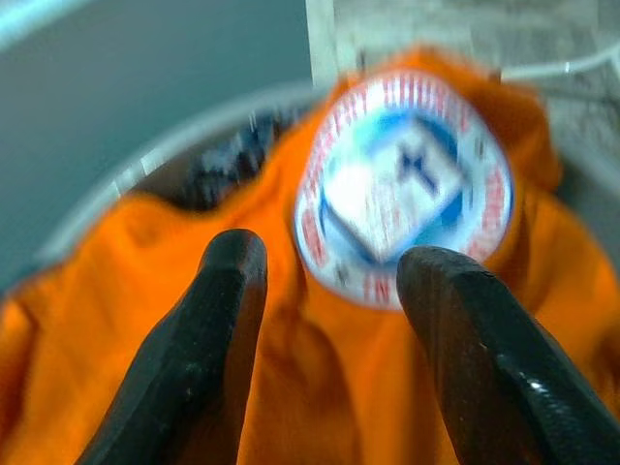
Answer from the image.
1. Please compare the surface at 579,183 and the surface at 601,84 and say which is nearer to the camera.
surface at 579,183
2. Can you tell how far the surface at 386,34 is from the camera, in m?
1.019
3. What's the length of the vector from the surface at 201,128 to the surface at 579,183, in m?
0.186
4. What's the camera depth reading for the surface at 201,128, in m?
0.208
